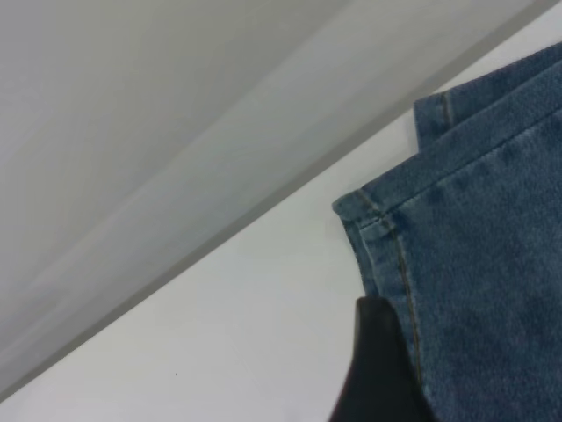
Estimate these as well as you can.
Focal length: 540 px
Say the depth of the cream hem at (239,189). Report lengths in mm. There isn't a cream hem in this view.
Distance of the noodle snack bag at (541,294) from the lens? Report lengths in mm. There isn't a noodle snack bag in this view.
